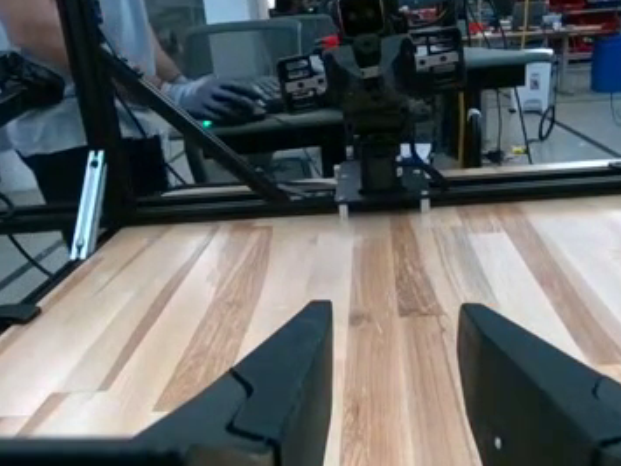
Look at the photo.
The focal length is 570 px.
| depth at pixel x=16, y=310 | 22.2 inches |
| pixel x=223, y=156 → pixel x=279, y=272 length | 8.7 inches |
| distance from camera to pixel x=432, y=247 | 24.4 inches |
| more remote of pixel x=279, y=272 and pixel x=216, y=405 | pixel x=279, y=272 |
| deeper object, pixel x=18, y=435 vs pixel x=0, y=107 | pixel x=0, y=107 |
